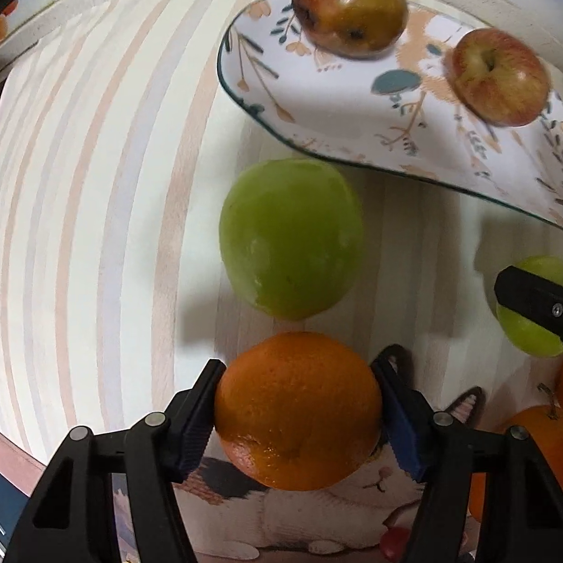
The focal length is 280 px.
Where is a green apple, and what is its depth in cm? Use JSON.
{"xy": [291, 222], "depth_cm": 8.1}
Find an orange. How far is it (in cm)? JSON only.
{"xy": [298, 403], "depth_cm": 8.2}
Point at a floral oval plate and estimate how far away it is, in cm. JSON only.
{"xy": [389, 113], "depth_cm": 12.7}
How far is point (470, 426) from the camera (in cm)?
14.1
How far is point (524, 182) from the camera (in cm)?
13.1
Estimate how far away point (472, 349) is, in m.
0.139
